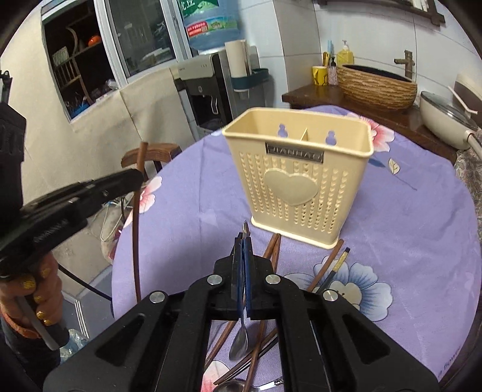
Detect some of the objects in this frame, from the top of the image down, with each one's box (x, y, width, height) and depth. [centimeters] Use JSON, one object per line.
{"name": "yellow soap bottle", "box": [336, 40, 18, 26], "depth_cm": 66.4}
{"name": "paper towel roll", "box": [225, 40, 26, 37], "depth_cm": 57.6}
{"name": "yellow cup", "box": [312, 66, 16, 20], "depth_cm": 77.3}
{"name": "cream plastic utensil basket", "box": [223, 108, 151, 141], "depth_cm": 16.3}
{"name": "brown wooden chair", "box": [121, 143, 61, 38], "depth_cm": 53.2}
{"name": "black paintbrush", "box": [318, 247, 32, 45], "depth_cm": 18.8}

